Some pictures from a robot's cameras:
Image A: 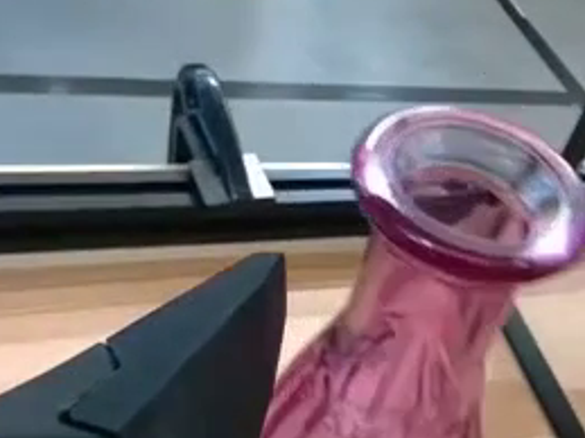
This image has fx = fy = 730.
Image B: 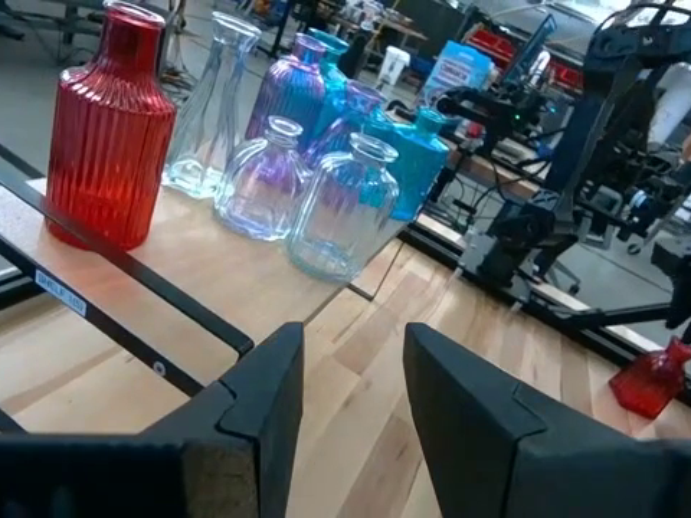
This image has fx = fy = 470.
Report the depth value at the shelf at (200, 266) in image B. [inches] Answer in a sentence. The camera's distance to the shelf at (200, 266) in image B comes out to 11 inches.
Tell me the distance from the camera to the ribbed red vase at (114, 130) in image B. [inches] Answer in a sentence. The camera sees the ribbed red vase at (114, 130) in image B at a depth of 9 inches.
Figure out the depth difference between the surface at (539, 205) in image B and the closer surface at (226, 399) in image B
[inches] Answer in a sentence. How much farther the surface at (539, 205) in image B is than the surface at (226, 399) in image B from the camera: 26 inches.
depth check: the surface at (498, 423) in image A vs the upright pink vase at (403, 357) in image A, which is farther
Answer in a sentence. Measured from the camera, the farther of the surface at (498, 423) in image A and the upright pink vase at (403, 357) in image A is the surface at (498, 423) in image A.
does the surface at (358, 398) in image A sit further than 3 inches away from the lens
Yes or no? Yes.
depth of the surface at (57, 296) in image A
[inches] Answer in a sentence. The surface at (57, 296) in image A lies at roughly 10 inches from the camera.
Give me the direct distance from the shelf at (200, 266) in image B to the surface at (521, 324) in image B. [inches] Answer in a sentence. Taking depth into account, the shelf at (200, 266) in image B and the surface at (521, 324) in image B are 23 inches apart.
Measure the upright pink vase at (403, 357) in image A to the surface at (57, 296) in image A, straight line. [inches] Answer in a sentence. The real-world distance between the upright pink vase at (403, 357) in image A and the surface at (57, 296) in image A is approximately 7 inches.
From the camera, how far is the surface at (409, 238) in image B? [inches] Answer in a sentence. The camera sees the surface at (409, 238) in image B at a depth of 33 inches.
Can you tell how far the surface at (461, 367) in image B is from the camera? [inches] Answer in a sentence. The camera's distance to the surface at (461, 367) in image B comes out to 3 inches.
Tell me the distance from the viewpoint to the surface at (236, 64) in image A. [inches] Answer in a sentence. The surface at (236, 64) in image A sits 75 inches from the camera.
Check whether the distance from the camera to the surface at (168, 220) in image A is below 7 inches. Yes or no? No.
